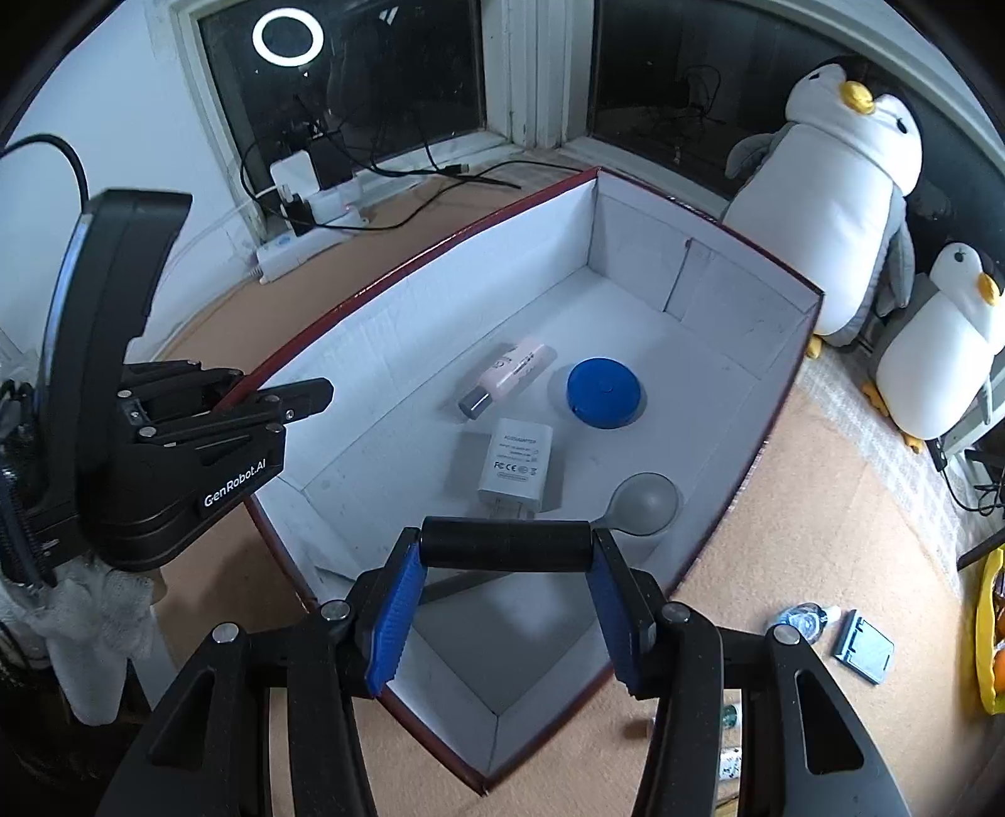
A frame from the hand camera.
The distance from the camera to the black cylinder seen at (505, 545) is 113 mm.
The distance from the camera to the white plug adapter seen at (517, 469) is 210 mm.
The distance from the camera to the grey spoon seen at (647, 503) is 208 mm.
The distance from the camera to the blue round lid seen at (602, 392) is 244 mm.
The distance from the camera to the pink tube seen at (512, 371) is 249 mm.
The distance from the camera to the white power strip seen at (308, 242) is 338 mm.
